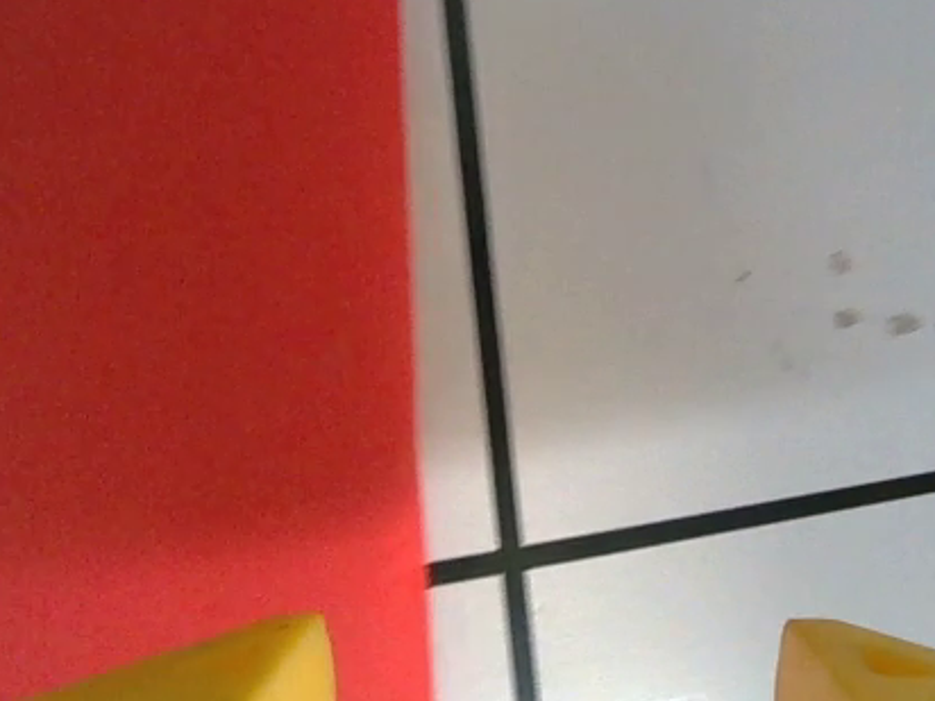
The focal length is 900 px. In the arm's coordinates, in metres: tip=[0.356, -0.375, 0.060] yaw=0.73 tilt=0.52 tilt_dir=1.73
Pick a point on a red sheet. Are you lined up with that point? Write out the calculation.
Red sheet: at (116, 330)
Going straight down, the gripper lands at: (456, 541)
Offset right in the picture ≈ -0.048 m
Offset up in the picture ≈ 0.033 m
Picture right, in the arm's axes = (cos(yaw), sin(yaw)) = (cos(0.73), sin(0.73)) = (0.745, 0.667)
Picture up, in the arm's axes = (-sin(yaw), cos(yaw)) = (-0.667, 0.745)
Move = offset right × picture right + offset up × picture up = -0.048 × (0.745, 0.667) + 0.033 × (-0.667, 0.745) = (-0.058, -0.007) m
Target = tip + move = (0.356, -0.375) + (-0.058, -0.007) = (0.298, -0.382) m
Distance to move = √((-0.058)² + (-0.007)²) = 0.058 m
Lined up (within 0.02 m)? 0.058 ≥ 0.02, so no
